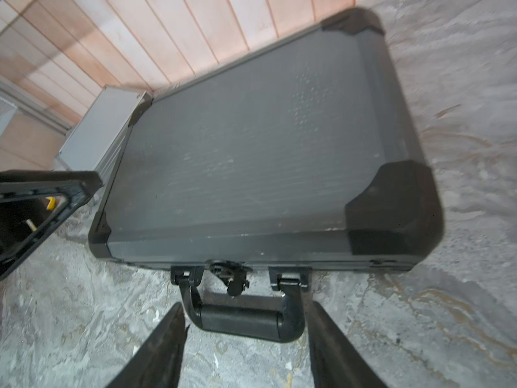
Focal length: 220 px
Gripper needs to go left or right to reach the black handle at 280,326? Right.
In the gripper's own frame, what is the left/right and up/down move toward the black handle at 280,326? Right: 3.0 cm, then down: 10.9 cm.
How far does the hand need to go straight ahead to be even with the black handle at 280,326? Around 6.7 cm.
